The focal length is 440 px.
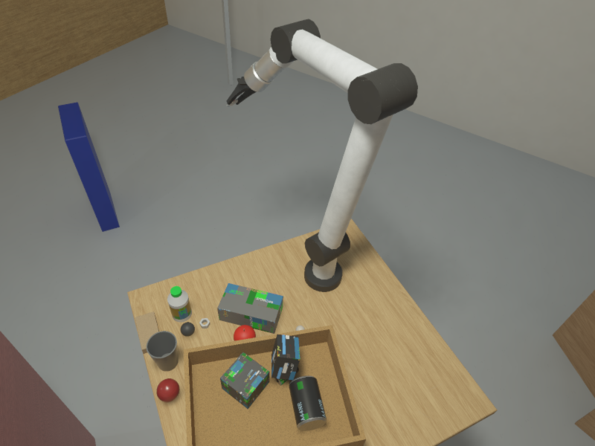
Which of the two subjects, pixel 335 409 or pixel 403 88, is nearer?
pixel 403 88

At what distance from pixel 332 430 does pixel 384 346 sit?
28.4cm

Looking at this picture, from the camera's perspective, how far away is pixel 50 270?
8.166 feet

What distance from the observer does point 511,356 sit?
225.6cm

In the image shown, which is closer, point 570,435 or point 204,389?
point 204,389

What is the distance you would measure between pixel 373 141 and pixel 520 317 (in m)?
1.978

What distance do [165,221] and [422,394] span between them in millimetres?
2053

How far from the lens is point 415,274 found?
2589 millimetres

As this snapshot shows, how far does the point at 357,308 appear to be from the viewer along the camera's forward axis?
133.3 centimetres

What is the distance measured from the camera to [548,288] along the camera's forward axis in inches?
100.95

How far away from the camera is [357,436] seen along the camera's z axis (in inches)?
39.68

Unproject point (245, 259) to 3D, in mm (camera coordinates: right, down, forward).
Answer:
(-172, 121, 1440)

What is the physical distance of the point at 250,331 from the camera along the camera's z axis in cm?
120.3

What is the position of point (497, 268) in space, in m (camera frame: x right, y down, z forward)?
(1.211, 0.276, 2.650)

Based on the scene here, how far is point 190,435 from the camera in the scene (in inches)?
39.10

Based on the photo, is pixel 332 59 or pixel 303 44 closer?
pixel 332 59

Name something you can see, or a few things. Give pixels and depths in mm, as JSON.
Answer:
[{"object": "can", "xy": [307, 403], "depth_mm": 1053}, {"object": "cup", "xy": [163, 348], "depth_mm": 1182}, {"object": "box", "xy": [245, 380], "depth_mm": 1093}]

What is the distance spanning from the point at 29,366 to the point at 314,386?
3.039 feet
